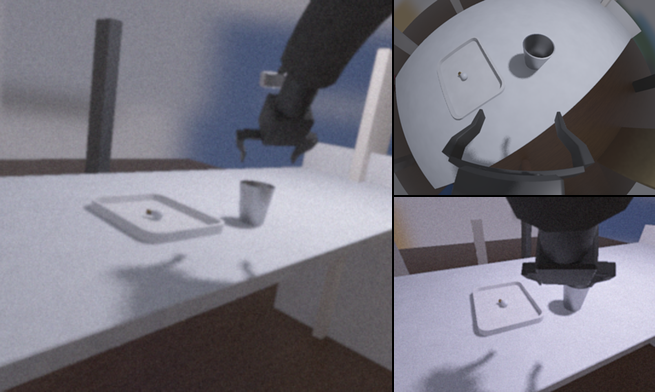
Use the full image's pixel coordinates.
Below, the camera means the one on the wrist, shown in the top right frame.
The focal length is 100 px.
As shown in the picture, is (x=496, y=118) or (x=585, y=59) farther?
(x=585, y=59)

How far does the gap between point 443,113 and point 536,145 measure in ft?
3.159

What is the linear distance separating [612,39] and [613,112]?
4.187 feet

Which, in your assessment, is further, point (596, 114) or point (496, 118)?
point (596, 114)

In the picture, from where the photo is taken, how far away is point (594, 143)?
1046 millimetres

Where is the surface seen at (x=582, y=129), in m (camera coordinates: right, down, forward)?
(0.714, 0.386, 1.065)

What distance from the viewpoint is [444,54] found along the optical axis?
289mm

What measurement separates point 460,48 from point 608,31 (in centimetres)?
80.0

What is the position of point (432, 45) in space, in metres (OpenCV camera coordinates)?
(-0.429, -0.245, 0.292)

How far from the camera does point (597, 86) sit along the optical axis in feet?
3.817

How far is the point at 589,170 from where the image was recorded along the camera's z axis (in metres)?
0.983

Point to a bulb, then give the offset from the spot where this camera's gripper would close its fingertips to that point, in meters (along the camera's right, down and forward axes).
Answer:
(463, 75), offset (-0.174, -0.087, 0.141)

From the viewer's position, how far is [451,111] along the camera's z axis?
0.804ft

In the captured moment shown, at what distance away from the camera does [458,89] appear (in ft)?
0.893

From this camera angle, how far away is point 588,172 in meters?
0.979

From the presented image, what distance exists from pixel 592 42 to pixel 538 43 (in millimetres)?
298

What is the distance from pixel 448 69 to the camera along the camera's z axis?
0.914 feet

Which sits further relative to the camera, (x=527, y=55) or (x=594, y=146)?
(x=594, y=146)

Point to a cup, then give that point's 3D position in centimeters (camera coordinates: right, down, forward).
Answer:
(537, 50), at (3.9, -14.1, 28.0)
